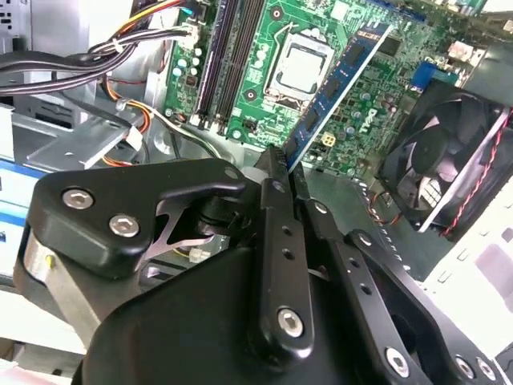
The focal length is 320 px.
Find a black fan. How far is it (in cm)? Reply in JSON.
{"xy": [450, 123], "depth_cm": 22.3}
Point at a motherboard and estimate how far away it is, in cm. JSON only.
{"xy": [248, 72], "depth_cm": 30.3}
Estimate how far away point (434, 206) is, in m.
0.208
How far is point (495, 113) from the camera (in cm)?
18.1
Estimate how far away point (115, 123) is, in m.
0.266
